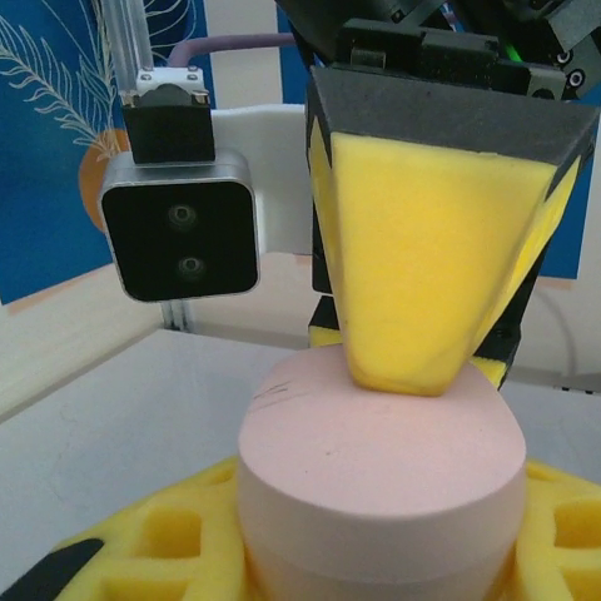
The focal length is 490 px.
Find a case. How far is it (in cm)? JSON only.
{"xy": [381, 438], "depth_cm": 6.3}
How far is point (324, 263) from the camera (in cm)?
15.6
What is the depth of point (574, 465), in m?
0.50
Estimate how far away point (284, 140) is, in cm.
15.3
